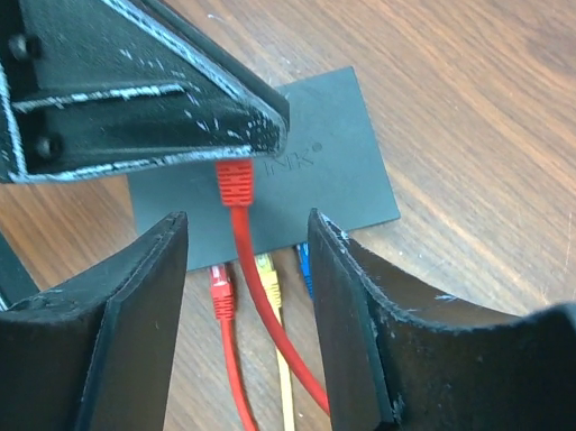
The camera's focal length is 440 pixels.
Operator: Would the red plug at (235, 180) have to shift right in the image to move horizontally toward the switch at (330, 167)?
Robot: yes
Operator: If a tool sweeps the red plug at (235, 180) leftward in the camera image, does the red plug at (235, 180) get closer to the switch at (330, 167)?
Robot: no
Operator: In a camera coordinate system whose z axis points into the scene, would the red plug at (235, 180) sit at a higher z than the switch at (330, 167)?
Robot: no
